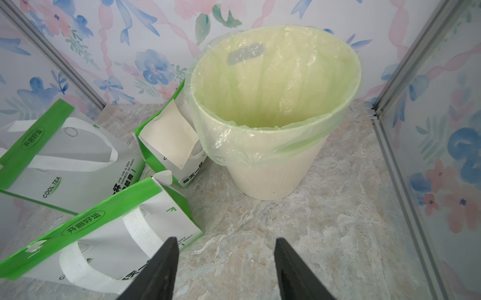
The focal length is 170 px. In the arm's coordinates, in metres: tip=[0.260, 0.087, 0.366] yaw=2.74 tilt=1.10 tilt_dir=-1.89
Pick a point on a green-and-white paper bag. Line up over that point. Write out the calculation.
Green-and-white paper bag: at (188, 175)
Where the gripper would land: (255, 273)
Error right in the image ~ -0.167 m
Error up in the image ~ 0.208 m
Image right, in the arm's axes = (cos(yaw), sin(yaw)) = (cos(2.74), sin(2.74)) = (-0.920, 0.391)
Image up, in the arm's axes = (-sin(yaw), cos(yaw)) = (-0.391, -0.920)
Move = error right * image right + error up * image up = -0.167 * (-0.920, 0.391) + 0.208 * (-0.391, -0.920) = (0.072, -0.257) m
Goal = tip + move = (0.260, 0.087) + (0.072, -0.257) = (0.332, -0.170) m
Distance to move = sqrt(0.072**2 + (-0.257)**2) = 0.267 m
Lined up to begin with (within 0.02 m)? 0.267 >= 0.02, so no
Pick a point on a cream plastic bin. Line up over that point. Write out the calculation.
Cream plastic bin: at (273, 176)
Where the gripper would land: (255, 273)
Error right in the image ~ 0.051 m
Error up in the image ~ 0.137 m
Image right, in the arm's axes = (cos(yaw), sin(yaw)) = (cos(2.74), sin(2.74)) = (-0.920, 0.391)
Image up, in the arm's axes = (-sin(yaw), cos(yaw)) = (-0.391, -0.920)
Move = error right * image right + error up * image up = 0.051 * (-0.920, 0.391) + 0.137 * (-0.391, -0.920) = (-0.100, -0.106) m
Goal = tip + move = (0.260, 0.087) + (-0.100, -0.106) = (0.160, -0.019) m
Distance to move = sqrt((-0.100)**2 + (-0.106)**2) = 0.146 m
Lined up to begin with (within 0.02 m)? 0.146 >= 0.02, so no
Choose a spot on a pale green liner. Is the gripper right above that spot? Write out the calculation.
Pale green liner: at (260, 140)
Where the gripper would land: (255, 273)
Error right in the image ~ 0.026 m
Error up in the image ~ 0.109 m
Image right, in the arm's axes = (cos(yaw), sin(yaw)) = (cos(2.74), sin(2.74)) = (-0.920, 0.391)
Image up, in the arm's axes = (-sin(yaw), cos(yaw)) = (-0.391, -0.920)
Move = error right * image right + error up * image up = 0.026 * (-0.920, 0.391) + 0.109 * (-0.391, -0.920) = (-0.067, -0.090) m
Goal = tip + move = (0.260, 0.087) + (-0.067, -0.090) = (0.193, -0.003) m
Distance to move = sqrt((-0.067)**2 + (-0.090)**2) = 0.112 m
Lined up (within 0.02 m)? 0.112 >= 0.02, so no
